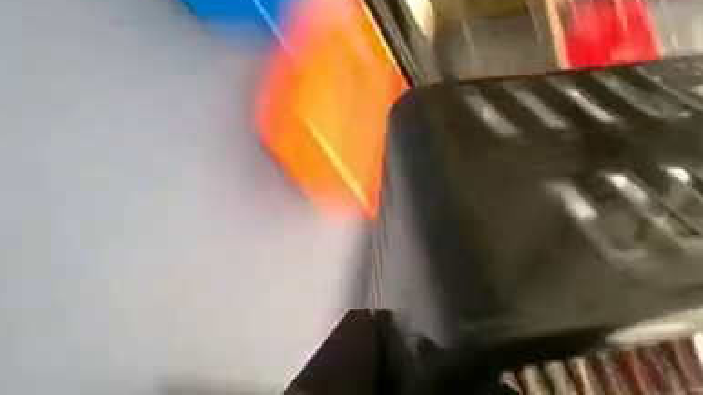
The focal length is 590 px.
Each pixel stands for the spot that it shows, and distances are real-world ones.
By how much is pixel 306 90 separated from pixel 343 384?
0.407 meters

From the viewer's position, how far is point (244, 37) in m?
0.448

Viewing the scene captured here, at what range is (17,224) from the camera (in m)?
0.267

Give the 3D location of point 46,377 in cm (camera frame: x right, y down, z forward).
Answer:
(-14.7, 8.7, 27.0)

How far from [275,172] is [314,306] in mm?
119

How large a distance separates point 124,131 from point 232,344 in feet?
0.523

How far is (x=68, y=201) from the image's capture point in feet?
0.964

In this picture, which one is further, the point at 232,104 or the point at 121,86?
the point at 232,104

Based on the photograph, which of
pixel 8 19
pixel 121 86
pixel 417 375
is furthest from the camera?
pixel 121 86

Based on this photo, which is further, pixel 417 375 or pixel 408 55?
pixel 408 55

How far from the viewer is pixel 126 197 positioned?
0.329 metres

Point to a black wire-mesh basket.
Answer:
(641, 212)

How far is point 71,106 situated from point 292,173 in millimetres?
203

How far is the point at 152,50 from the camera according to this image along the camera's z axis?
35.9cm

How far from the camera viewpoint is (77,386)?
0.285 meters

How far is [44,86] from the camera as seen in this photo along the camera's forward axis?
0.289 meters

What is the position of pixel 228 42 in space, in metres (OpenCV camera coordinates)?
(-0.089, -0.111, 0.428)

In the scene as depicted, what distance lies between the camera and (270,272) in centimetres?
44.7
